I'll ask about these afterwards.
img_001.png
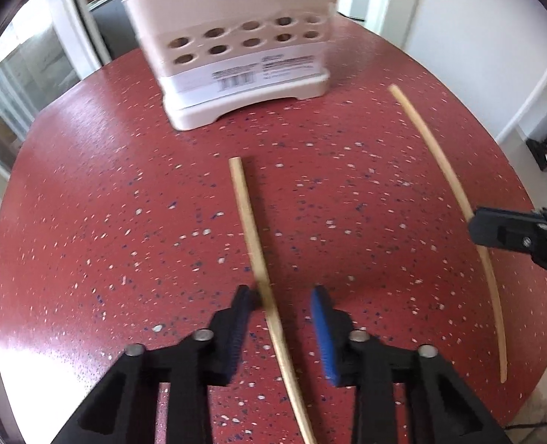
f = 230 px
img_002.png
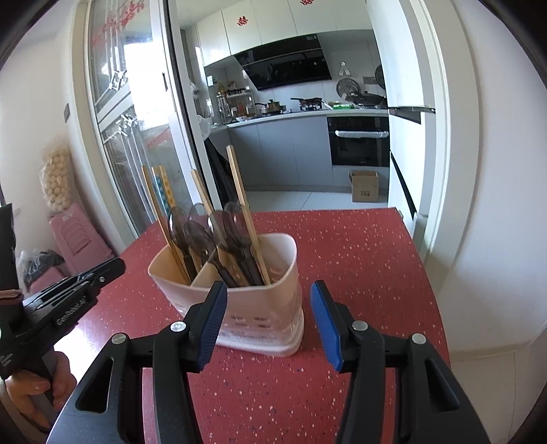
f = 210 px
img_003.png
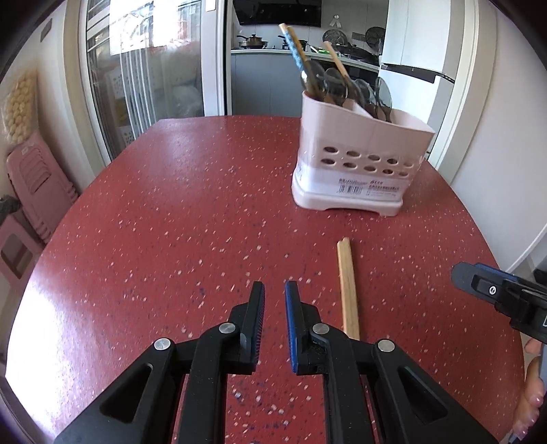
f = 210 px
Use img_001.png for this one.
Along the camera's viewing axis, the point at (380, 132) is 175 mm out.
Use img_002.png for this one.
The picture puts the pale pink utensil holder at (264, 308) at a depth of 171 mm.
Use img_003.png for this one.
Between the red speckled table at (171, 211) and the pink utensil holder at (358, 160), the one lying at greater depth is the red speckled table.
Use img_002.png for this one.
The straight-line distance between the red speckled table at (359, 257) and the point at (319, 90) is 2158 mm.
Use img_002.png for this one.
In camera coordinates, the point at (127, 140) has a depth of 658 mm.
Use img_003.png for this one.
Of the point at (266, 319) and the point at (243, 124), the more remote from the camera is the point at (243, 124).
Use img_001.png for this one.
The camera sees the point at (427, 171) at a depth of 158 mm.
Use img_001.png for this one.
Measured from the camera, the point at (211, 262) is 134 mm away.
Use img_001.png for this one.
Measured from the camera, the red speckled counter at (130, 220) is 148 mm away.
